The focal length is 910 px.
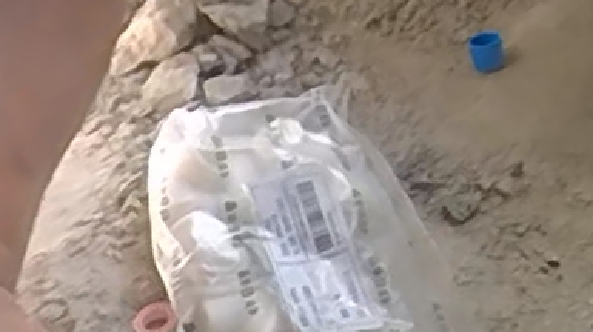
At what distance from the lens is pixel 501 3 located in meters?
0.69

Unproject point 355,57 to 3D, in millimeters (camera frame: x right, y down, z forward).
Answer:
(41, -76, 637)

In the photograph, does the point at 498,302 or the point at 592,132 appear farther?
the point at 592,132

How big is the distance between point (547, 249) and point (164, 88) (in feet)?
0.84

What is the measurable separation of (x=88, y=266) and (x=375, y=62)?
0.25 m

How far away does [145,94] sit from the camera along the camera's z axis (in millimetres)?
585

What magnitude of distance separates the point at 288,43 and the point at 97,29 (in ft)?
0.92

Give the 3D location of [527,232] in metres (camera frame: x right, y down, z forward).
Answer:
(0.130, 0.038, 0.500)

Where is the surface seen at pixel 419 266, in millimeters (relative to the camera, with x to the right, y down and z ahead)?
(61, 51, 450)

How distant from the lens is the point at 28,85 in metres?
0.34

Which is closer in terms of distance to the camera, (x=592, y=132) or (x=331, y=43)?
(x=592, y=132)

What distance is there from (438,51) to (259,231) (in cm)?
26.5

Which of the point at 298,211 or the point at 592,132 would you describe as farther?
the point at 592,132

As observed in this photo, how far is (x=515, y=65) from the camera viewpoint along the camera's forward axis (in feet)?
2.07

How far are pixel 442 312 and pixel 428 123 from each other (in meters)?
0.18

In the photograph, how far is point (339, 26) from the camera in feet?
2.16

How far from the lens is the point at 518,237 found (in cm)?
49.7

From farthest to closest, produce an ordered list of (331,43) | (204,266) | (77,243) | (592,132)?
(331,43) → (592,132) → (77,243) → (204,266)

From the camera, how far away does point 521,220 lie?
50.7 cm

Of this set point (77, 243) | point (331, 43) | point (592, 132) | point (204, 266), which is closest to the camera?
point (204, 266)

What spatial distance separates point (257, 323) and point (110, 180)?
15.4 cm

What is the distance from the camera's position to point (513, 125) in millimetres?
587

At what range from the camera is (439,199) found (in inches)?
20.56
